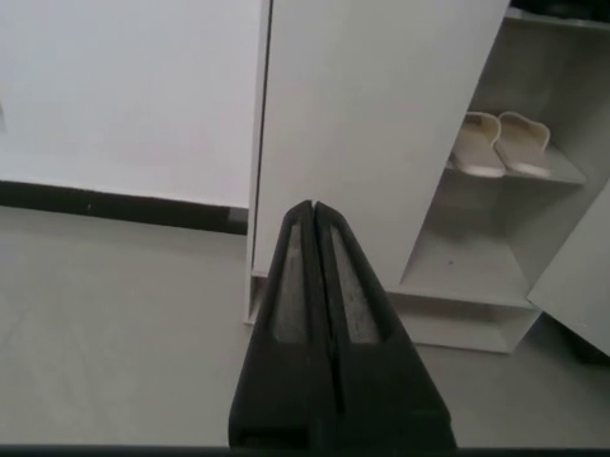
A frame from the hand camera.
**Quick one: depth of pixel x=141, y=342? Report lengths in inches.**
roughly 31.5 in

**Tell me the distance between pixel x=445, y=116 and pixel x=57, y=293. Report lengths in inches.**
roughly 32.3 in

**Can you tell how far pixel x=558, y=357 is from the camera? Report lengths in inches.**
roughly 36.9 in

**What is the distance between the camera and pixel x=445, y=116? Report lengths in inches.**
roughly 22.6 in

**how far away is pixel x=56, y=427 from pixel x=599, y=277
Report lengths in inches.**
roughly 36.3 in

**Which one is closer up, pixel x=599, y=277 or pixel x=228, y=326?**
pixel x=599, y=277

**Which of pixel x=57, y=293 and pixel x=56, y=427 is the camera farther from?**
pixel x=57, y=293

